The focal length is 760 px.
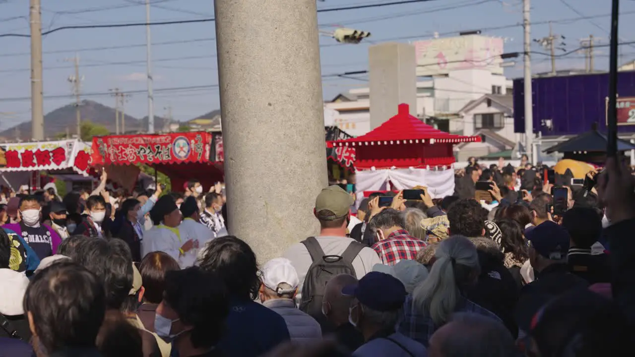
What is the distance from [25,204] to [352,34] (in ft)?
46.1

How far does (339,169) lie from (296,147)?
58.1 feet

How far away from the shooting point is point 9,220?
12.3m

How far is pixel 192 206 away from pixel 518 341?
5.67m

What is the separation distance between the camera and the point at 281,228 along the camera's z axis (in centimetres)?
506

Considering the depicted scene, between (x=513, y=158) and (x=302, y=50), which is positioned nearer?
(x=302, y=50)

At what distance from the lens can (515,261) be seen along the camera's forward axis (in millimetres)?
5934

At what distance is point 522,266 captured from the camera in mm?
5848

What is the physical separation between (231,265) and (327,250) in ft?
3.34

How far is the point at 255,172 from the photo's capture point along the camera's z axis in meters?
4.98

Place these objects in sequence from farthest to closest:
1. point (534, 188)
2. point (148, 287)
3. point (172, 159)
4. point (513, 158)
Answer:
1. point (513, 158)
2. point (172, 159)
3. point (534, 188)
4. point (148, 287)

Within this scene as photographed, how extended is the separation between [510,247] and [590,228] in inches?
50.4

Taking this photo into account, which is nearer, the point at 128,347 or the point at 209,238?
the point at 128,347

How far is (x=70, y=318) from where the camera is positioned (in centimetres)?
275

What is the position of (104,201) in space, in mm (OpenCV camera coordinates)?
(-3194, 339, 11453)

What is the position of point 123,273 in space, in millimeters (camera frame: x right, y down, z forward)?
(-962, 472, 3785)

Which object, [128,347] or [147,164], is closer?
[128,347]

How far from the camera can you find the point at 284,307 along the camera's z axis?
4.08 metres

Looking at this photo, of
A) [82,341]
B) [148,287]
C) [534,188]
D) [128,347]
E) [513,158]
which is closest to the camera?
[82,341]

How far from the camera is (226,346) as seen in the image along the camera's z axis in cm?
336

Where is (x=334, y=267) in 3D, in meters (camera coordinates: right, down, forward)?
(0.10, 0.52, 4.42)

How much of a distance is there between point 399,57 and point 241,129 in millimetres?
13554

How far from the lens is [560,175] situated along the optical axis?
40.8 ft
